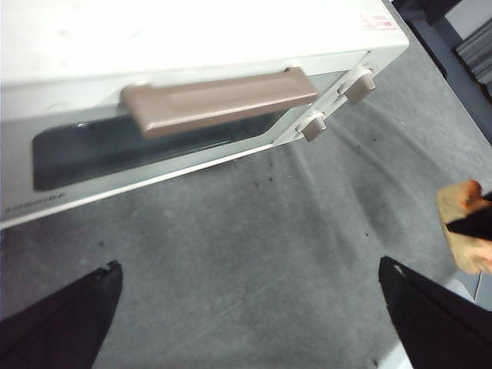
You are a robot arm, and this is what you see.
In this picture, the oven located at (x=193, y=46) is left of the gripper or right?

The answer is left.

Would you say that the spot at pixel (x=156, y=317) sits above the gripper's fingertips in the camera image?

No.

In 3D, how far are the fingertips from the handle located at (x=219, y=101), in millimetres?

approx 115 millimetres

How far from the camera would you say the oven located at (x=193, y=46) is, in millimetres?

It's roughly 196 millimetres from the lens.

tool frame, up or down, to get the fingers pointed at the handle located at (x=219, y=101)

Move the gripper up.

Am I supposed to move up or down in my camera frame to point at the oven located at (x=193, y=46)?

In the picture, up.

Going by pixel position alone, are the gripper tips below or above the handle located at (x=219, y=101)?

The gripper tips appear below the handle located at (x=219, y=101) in the image.

